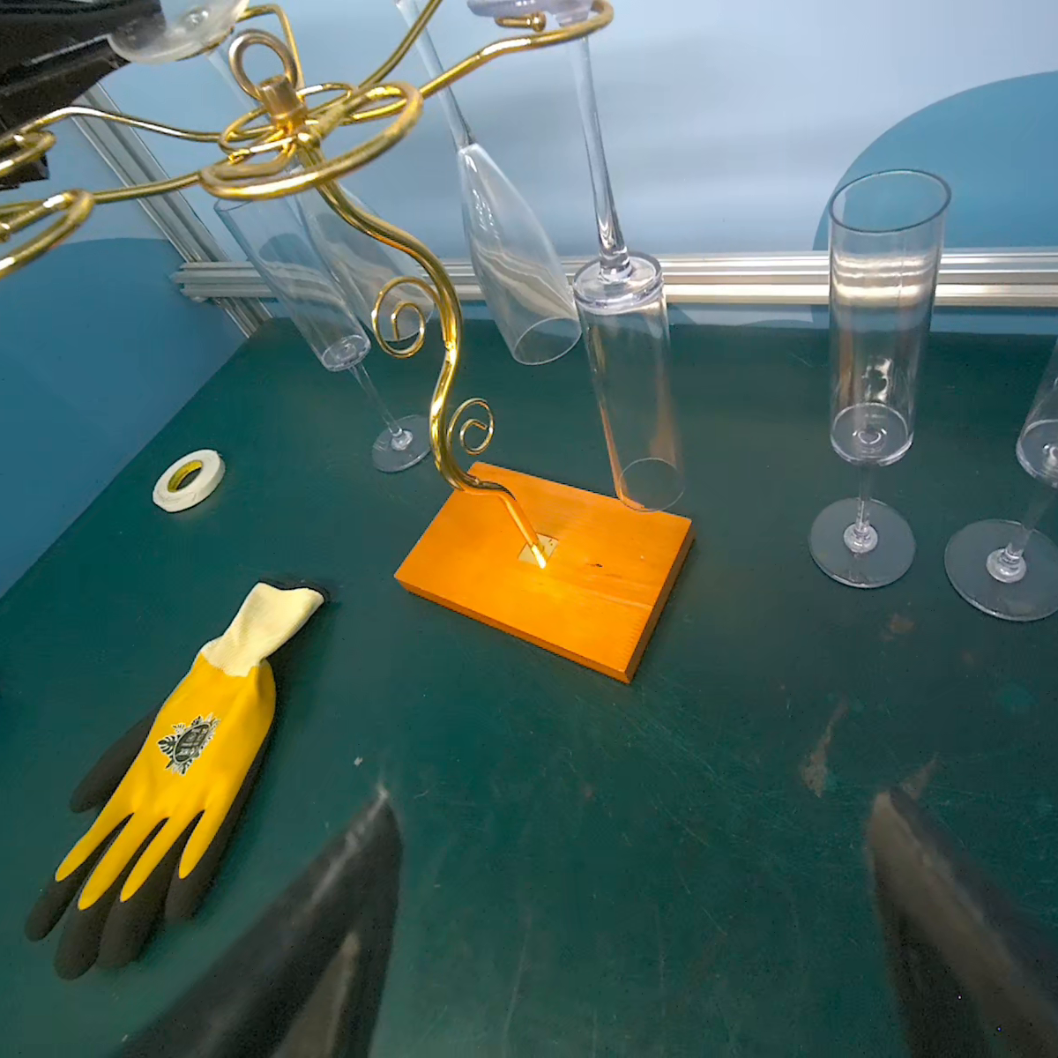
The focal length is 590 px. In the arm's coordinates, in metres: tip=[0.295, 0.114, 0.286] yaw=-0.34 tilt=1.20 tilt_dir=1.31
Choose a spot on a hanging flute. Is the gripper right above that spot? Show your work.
Hanging flute: at (627, 383)
Spot straight below the gripper: (737, 990)
Error right in the picture ≈ -0.017 m
Error up in the picture ≈ 0.225 m
Picture right, in the arm's axes = (cos(yaw), sin(yaw)) = (cos(-0.34), sin(-0.34)) = (0.943, -0.333)
Picture up, in the arm's axes = (-sin(yaw), cos(yaw)) = (0.333, 0.943)
Move = error right * picture right + error up * picture up = -0.017 * (0.943, -0.333) + 0.225 * (0.333, 0.943) = (0.059, 0.218) m
Target = tip + move = (0.295, 0.114) + (0.059, 0.218) = (0.354, 0.332) m
Length of the move = sqrt(0.059^2 + 0.218^2) = 0.226 m
Lined up (within 0.02 m)? 0.226 >= 0.02, so no
